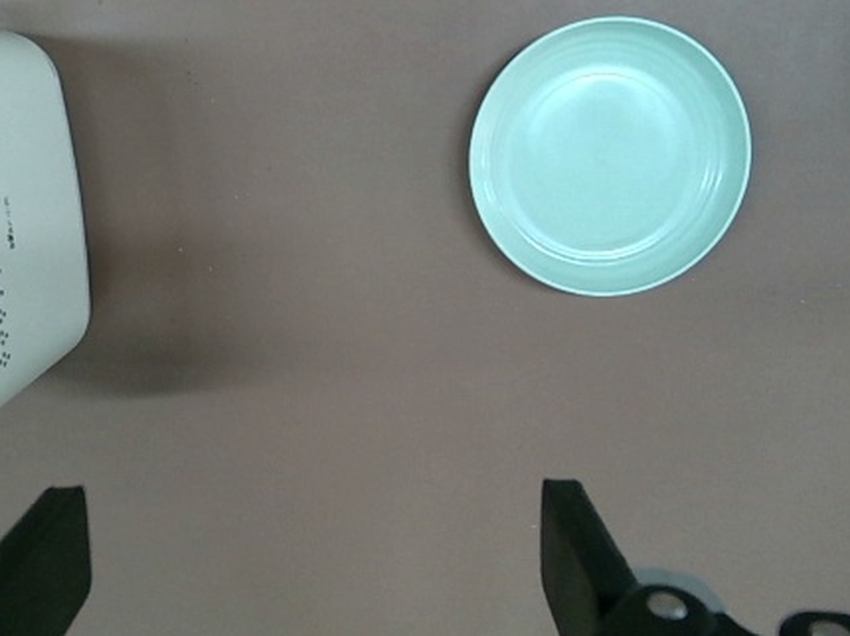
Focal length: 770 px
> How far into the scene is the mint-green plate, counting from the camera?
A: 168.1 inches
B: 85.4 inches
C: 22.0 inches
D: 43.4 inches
C
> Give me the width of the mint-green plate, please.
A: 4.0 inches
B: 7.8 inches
B
